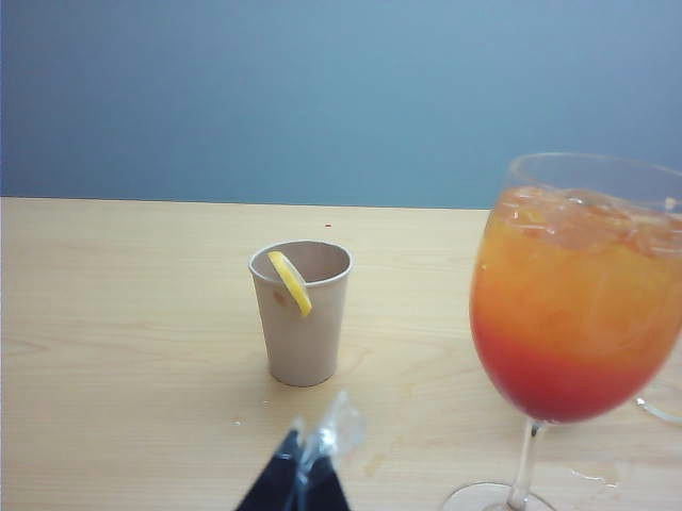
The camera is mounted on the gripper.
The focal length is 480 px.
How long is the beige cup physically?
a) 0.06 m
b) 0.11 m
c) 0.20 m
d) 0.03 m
b
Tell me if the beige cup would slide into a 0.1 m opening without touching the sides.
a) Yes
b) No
a
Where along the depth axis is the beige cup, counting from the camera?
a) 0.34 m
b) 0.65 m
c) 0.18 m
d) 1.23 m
a
